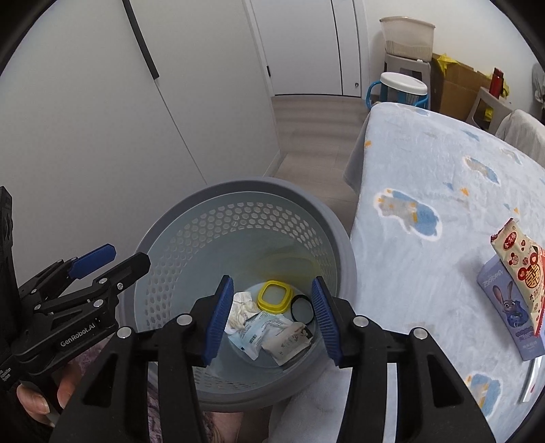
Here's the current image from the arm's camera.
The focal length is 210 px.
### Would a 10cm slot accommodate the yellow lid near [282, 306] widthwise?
Yes

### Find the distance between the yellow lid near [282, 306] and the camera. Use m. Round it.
It's 0.39m away.

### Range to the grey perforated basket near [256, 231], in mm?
About 323mm from the camera.

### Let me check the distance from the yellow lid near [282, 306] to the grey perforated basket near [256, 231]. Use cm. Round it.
Around 17cm.

